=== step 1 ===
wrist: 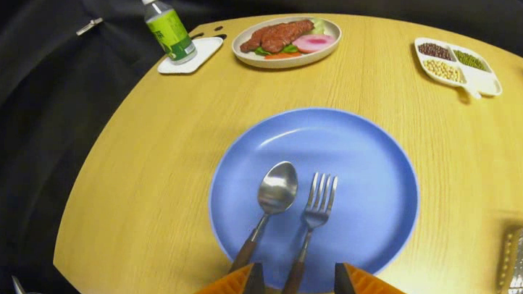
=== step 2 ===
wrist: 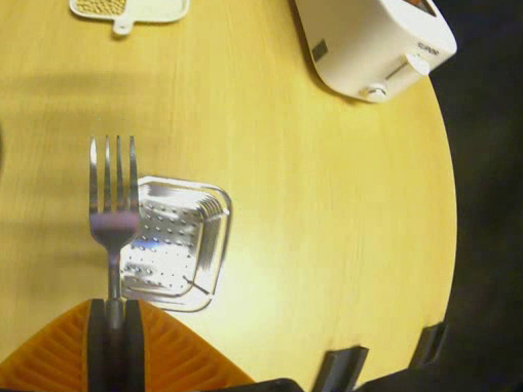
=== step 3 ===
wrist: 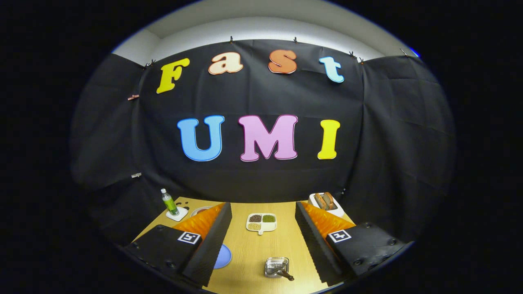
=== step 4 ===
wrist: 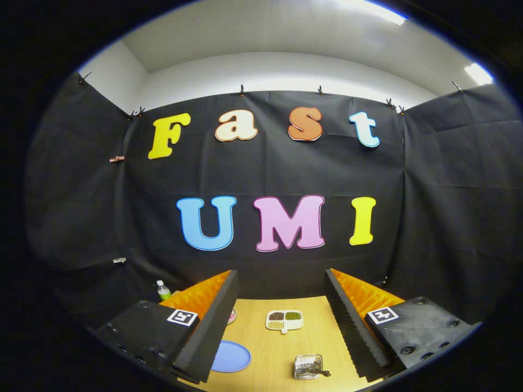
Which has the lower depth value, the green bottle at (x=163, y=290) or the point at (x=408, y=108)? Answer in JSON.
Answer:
{"answer": "green bottle at (x=163, y=290)"}
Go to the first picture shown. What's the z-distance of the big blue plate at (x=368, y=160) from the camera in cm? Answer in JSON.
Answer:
{"answer_cm": 23.5}
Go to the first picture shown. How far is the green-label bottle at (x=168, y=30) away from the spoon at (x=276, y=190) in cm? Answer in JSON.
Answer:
{"answer_cm": 42.4}
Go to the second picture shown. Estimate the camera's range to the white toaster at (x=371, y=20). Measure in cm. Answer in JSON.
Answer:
{"answer_cm": 28.5}
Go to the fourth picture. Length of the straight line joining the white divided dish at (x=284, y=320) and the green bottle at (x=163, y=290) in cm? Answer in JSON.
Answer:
{"answer_cm": 56.6}
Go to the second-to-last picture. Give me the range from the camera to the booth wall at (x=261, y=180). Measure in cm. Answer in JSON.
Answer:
{"answer_cm": 89.3}
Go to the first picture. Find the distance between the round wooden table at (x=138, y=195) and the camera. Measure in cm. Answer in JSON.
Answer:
{"answer_cm": 30.0}
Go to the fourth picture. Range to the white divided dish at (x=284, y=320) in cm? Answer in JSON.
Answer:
{"answer_cm": 58.6}
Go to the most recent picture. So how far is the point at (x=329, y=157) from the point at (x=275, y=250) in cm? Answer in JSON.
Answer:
{"answer_cm": 63.6}
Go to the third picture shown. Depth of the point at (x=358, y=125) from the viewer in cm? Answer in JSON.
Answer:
{"answer_cm": 88.4}
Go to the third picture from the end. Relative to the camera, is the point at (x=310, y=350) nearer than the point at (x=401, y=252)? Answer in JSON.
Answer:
{"answer": true}
